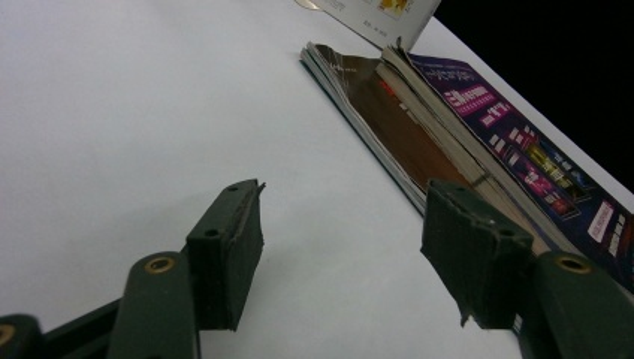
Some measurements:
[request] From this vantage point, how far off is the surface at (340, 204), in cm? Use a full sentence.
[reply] Looking through the camera, the surface at (340, 204) is about 17.0 cm away.
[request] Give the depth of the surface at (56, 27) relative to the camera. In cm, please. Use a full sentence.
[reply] Measured from the camera, the surface at (56, 27) is 15.9 cm away.
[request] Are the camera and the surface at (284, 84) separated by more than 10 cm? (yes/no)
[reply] yes
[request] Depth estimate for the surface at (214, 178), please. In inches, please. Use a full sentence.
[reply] In this image, the depth of the surface at (214, 178) is roughly 5.7 in.
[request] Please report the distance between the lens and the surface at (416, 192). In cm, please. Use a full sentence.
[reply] The distance from the camera to the surface at (416, 192) is 18.9 cm.
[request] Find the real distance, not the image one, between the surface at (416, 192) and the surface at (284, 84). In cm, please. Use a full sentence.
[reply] The segment joining the surface at (416, 192) and the surface at (284, 84) has a length of 11.0 cm.
